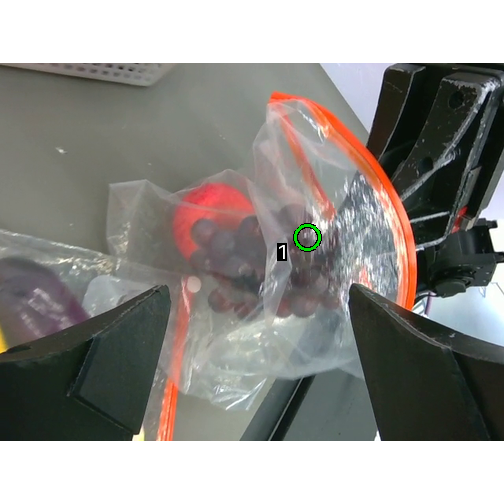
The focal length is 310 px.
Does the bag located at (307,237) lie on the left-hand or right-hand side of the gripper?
Confirmed: right.

